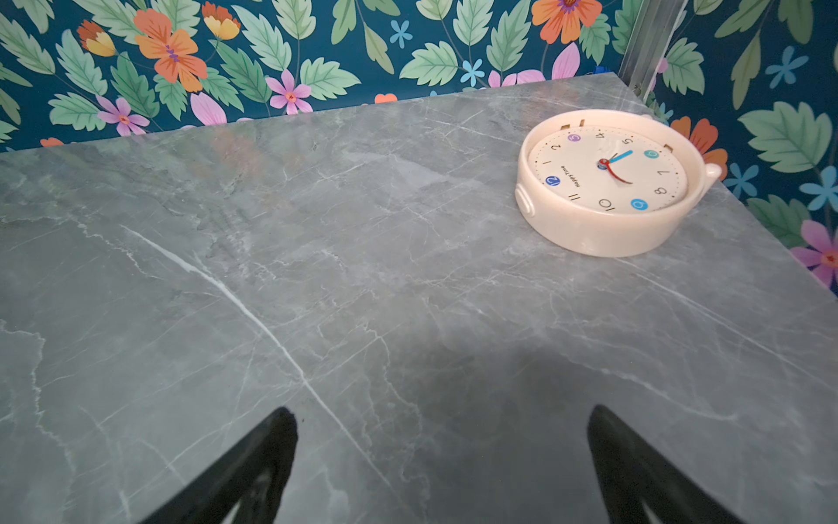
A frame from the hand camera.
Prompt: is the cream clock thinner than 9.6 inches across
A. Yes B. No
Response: A

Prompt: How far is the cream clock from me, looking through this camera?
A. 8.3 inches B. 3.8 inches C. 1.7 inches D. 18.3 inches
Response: A

